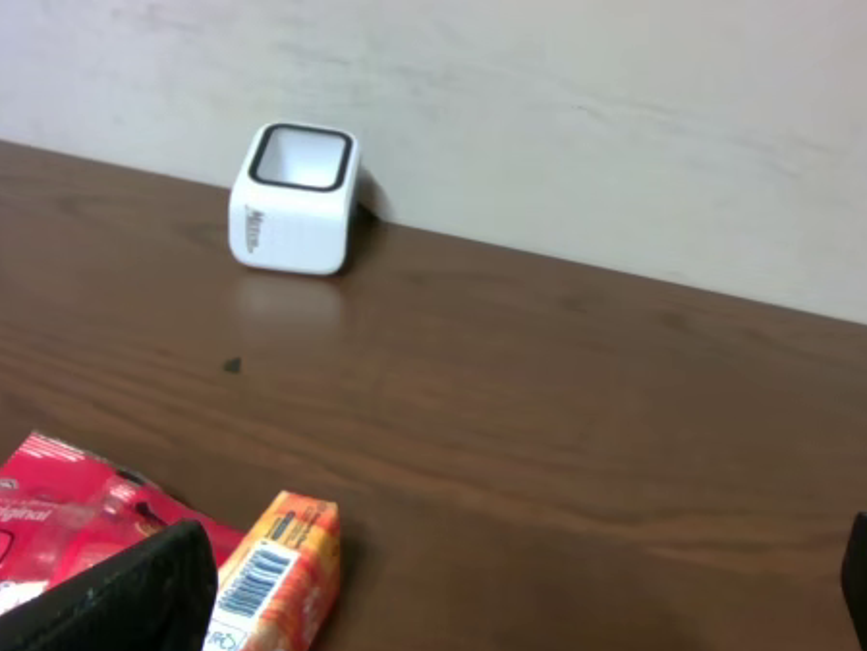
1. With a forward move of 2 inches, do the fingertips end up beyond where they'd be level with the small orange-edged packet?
No
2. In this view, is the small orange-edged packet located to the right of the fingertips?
No
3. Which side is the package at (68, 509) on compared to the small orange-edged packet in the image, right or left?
Left
